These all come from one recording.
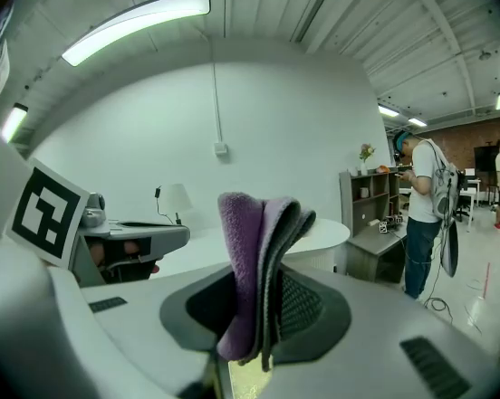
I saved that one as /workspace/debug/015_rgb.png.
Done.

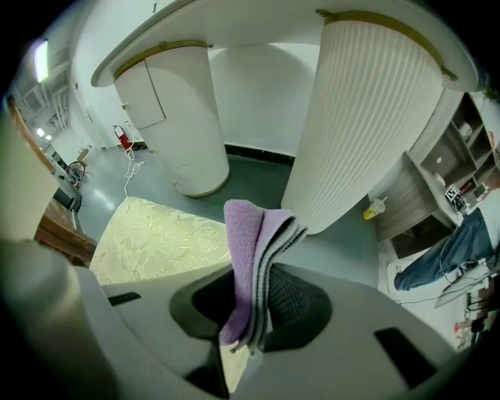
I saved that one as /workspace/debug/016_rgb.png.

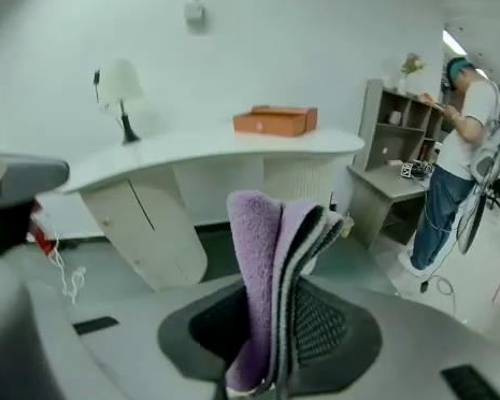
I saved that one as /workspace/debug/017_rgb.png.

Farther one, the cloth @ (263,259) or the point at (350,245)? The point at (350,245)
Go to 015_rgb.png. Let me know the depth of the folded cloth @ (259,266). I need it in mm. 82 mm
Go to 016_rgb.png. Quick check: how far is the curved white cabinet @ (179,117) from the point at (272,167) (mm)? 666 mm
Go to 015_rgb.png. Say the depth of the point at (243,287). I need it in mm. 83 mm
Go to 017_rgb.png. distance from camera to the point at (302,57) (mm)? 660 mm
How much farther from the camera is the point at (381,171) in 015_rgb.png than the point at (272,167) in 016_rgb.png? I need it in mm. 199 mm
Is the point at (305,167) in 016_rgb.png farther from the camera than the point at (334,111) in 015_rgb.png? No
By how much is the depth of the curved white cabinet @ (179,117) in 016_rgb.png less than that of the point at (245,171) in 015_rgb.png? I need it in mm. 687 mm
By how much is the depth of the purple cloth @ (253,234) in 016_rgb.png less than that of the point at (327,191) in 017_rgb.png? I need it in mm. 453 mm
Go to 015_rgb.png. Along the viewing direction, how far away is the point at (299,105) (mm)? 1008 mm
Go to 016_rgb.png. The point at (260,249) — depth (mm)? 81 mm
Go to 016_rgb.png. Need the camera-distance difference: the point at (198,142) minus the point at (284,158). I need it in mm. -360 mm
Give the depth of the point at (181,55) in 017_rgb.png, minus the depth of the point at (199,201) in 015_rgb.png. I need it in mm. -389 mm
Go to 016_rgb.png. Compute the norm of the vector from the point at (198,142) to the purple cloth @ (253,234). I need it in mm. 520 mm
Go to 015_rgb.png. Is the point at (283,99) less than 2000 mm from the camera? Yes
